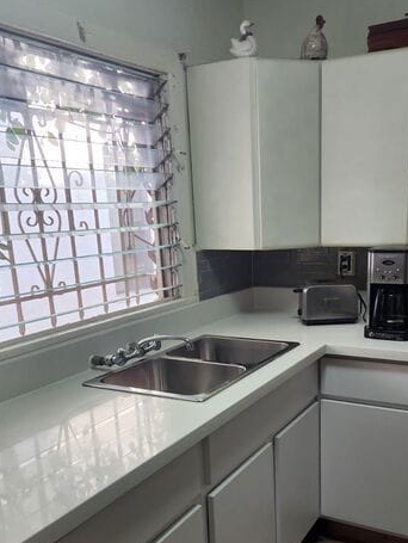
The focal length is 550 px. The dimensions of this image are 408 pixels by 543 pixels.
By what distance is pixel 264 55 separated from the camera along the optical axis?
2690mm

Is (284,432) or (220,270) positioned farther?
(220,270)

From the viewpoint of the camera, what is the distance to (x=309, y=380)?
1.99 metres

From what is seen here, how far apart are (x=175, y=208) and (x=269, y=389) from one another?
0.95 meters

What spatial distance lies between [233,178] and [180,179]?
21 cm

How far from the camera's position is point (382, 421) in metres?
1.93

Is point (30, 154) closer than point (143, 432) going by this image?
No

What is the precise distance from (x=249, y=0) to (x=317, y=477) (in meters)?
2.17

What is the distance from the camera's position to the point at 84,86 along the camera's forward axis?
185cm

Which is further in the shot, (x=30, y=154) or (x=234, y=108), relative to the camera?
(x=234, y=108)

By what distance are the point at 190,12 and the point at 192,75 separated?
0.89 feet

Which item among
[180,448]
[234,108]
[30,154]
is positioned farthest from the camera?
[234,108]

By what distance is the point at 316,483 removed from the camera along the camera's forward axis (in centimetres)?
206

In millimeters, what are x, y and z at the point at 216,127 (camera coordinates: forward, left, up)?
(2245, -54, 565)

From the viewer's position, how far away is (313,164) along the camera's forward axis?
229 cm

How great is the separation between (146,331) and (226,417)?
0.76 m

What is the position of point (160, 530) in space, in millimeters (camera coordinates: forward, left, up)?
(1223, 102, -600)

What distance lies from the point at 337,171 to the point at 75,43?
1.08m

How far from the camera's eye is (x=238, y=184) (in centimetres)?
222

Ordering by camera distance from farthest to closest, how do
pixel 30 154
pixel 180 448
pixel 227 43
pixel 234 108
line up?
pixel 227 43 → pixel 234 108 → pixel 30 154 → pixel 180 448

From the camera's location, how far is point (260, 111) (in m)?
2.16

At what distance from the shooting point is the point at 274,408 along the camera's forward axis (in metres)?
1.73

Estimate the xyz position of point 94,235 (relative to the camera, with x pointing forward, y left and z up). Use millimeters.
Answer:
(1909, 366, 116)
